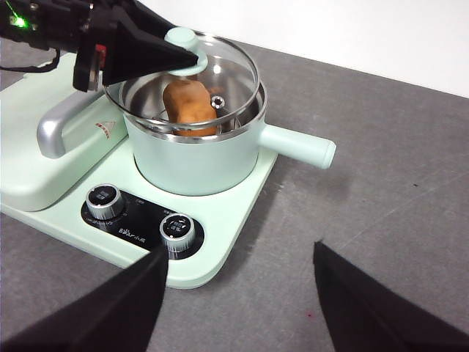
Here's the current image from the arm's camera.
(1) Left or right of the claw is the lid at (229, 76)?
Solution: left
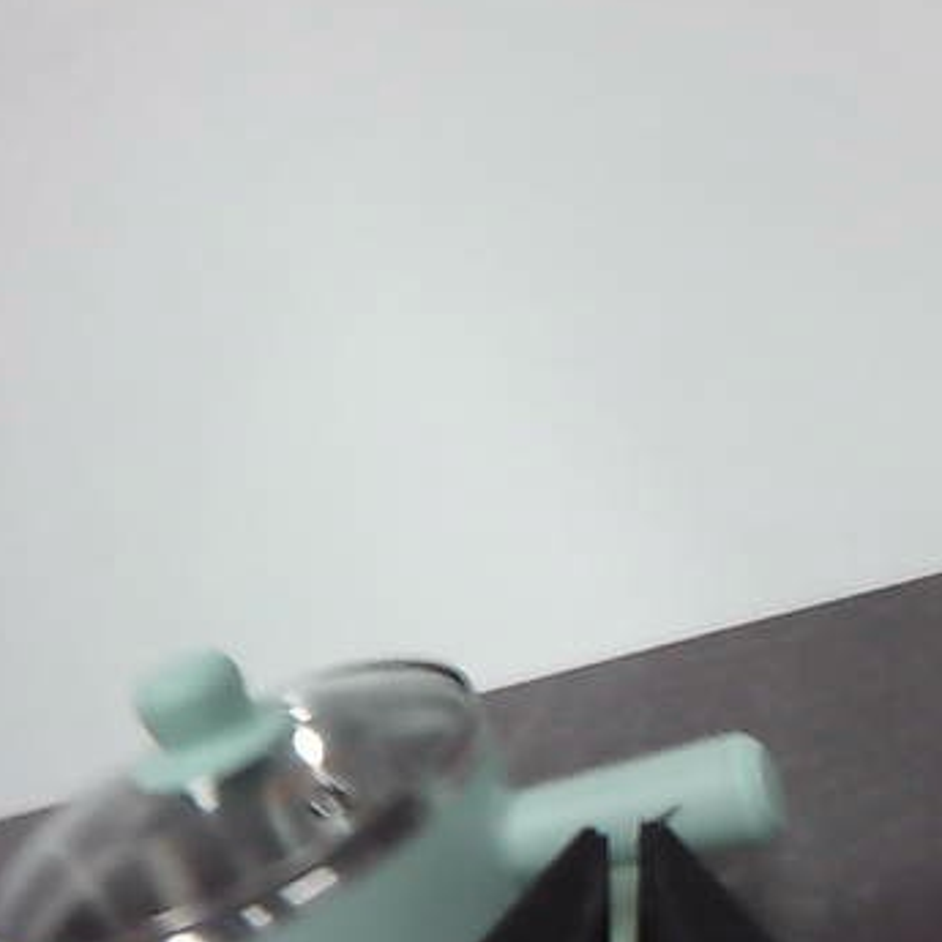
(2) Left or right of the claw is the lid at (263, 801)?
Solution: left
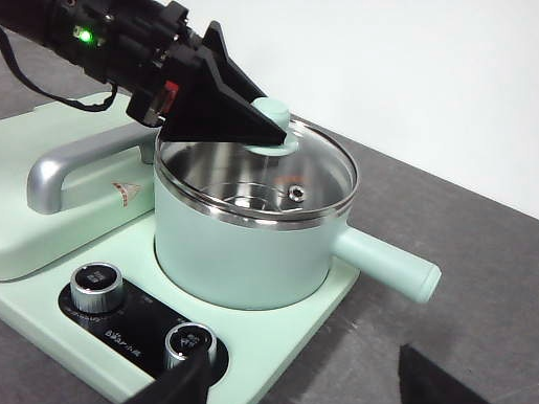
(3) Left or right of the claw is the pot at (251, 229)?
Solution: left
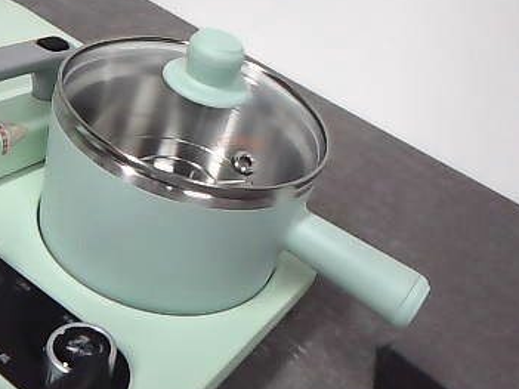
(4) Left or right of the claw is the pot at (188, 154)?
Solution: left
